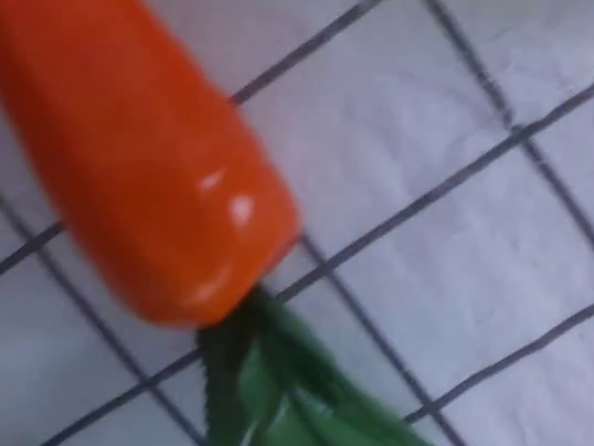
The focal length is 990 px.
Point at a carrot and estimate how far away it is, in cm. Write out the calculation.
Pixel: (170, 193)
Opposite edges: (19, 134), (170, 34)
Apparent size = √((170 - 19)² + (134 - 34)²) = 181 px
Real size ≈ 3.3 cm
Distance from the camera = focal length × real size / apparent size = 990 × 3.3 / 181 = 18.0 cm
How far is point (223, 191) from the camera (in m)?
0.181
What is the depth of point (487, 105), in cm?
20.1
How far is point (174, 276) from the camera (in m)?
0.180
